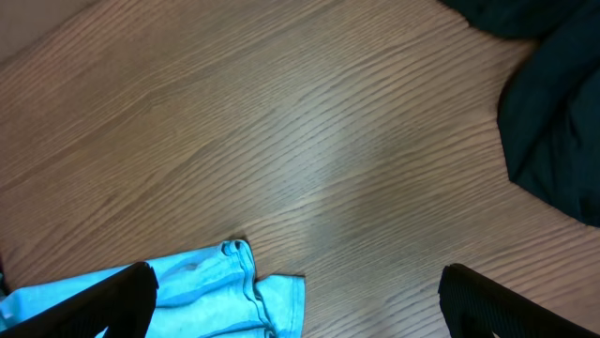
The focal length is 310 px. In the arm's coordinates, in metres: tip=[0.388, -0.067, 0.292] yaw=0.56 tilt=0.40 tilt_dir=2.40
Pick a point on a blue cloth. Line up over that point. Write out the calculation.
Blue cloth: at (213, 304)
Going straight down, the gripper lands at: (324, 184)
Gap right in the picture ≈ -0.147 m
Gap up in the picture ≈ -0.164 m
Picture right, in the arm's axes = (cos(yaw), sin(yaw)) = (cos(0.56), sin(0.56)) = (0.847, 0.531)
Picture up, in the arm's axes = (-sin(yaw), cos(yaw)) = (-0.531, 0.847)
Move = gap right · picture right + gap up · picture up = -0.147 · (0.847, 0.531) + (-0.164) · (-0.531, 0.847) = (-0.037, -0.217) m
Goal = tip + move = (0.388, -0.067) + (-0.037, -0.217) = (0.351, -0.284) m
Length of the move = √((-0.037)² + (-0.217)²) = 0.220 m
Lined up before the move (within 0.02 m)? 0.220 ≥ 0.02, so no
